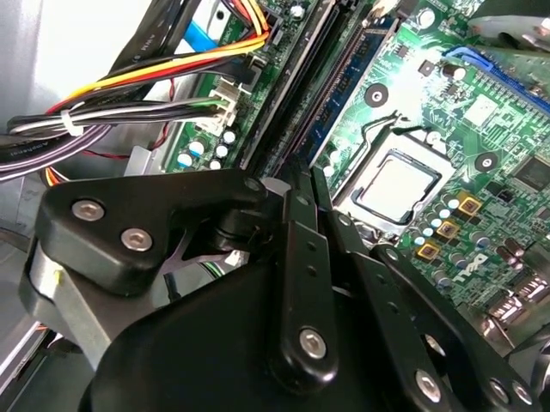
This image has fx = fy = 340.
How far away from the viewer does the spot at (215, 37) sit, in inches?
Roughly 6.4 inches from the viewpoint.
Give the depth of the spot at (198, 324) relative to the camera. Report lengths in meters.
The camera is 0.067 meters from the spot at (198, 324).
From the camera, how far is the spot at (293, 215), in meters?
0.113 meters from the camera.
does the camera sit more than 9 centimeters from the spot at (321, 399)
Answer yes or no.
No
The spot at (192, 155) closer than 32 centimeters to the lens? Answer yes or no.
Yes
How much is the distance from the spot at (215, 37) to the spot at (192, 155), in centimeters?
They're about 5.9 centimeters apart.
